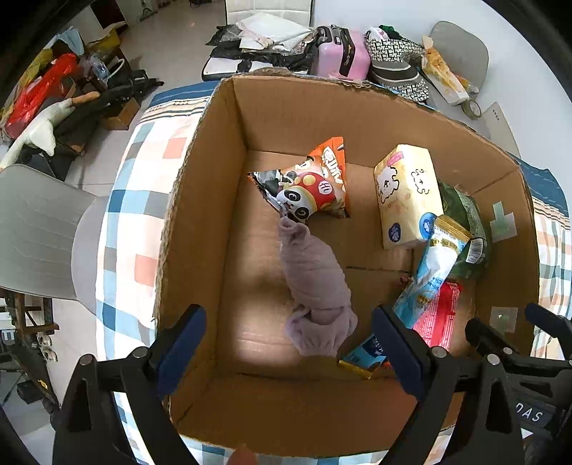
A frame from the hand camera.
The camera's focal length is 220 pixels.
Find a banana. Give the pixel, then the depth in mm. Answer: I'd need a view that shows the banana, and this one doesn't.
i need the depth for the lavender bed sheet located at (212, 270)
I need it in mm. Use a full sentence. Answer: This image doesn't seem to have a lavender bed sheet in it.
Roughly how far is the spot at (397, 202) from the spot at (202, 213) in the actual scene? I need it in mm. Tell me briefly. Answer: My estimate is 162 millimetres.
Locate a cardboard box with one point. Answer: (201, 199)
Point to a red packet. Answer: (441, 315)
